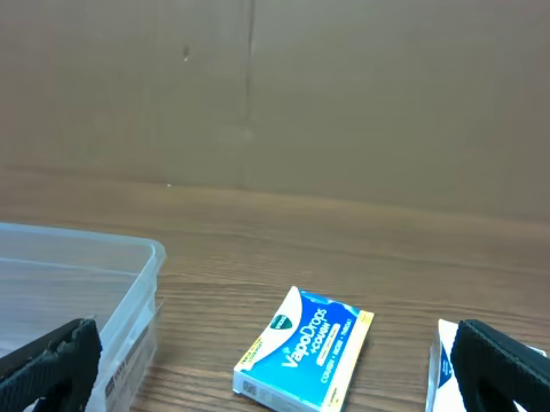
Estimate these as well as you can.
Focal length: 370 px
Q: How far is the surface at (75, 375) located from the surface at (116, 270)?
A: 9.7 in
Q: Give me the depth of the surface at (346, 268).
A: 17.7 in
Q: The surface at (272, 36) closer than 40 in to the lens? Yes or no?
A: yes
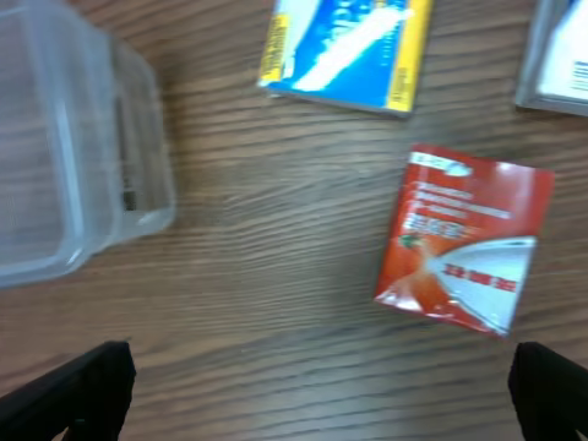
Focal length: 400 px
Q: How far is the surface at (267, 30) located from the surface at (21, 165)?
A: 7.6 in
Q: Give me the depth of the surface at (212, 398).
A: 10.4 in
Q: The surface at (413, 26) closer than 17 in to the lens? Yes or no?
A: yes
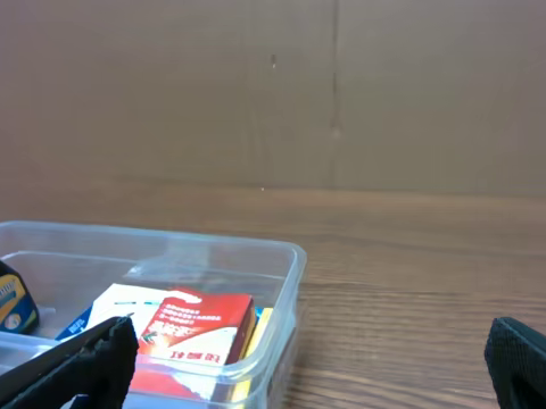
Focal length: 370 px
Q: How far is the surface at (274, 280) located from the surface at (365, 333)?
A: 4.0 in
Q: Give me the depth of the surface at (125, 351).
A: 3.7 in
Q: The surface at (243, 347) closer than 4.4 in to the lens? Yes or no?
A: no
